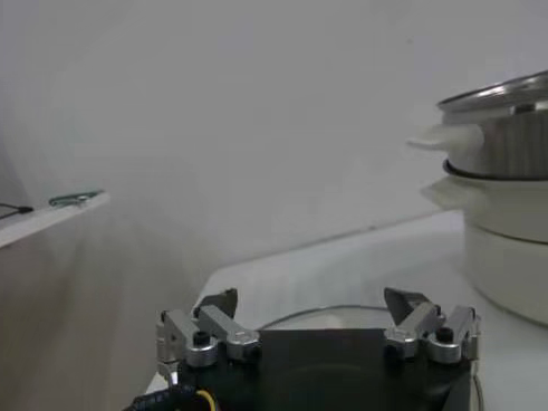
Which sits further from the lens, point (517, 93) or point (385, 34)?
Answer: point (385, 34)
how far point (511, 152) from point (517, 93)
Answer: 45 millimetres
Which is the closer of the two, point (402, 154) or point (126, 354)?
Answer: point (402, 154)
Which is farther from the spot the photo was taken from, point (511, 152) or point (392, 172)?
Answer: point (392, 172)
Let me check the distance from point (402, 154) to point (54, 250).
Answer: 716 millimetres
Say how far point (392, 172) is from point (126, 354).
Answer: 671 millimetres
How far into the scene is point (54, 250), counting from the camera?
Answer: 763 millimetres
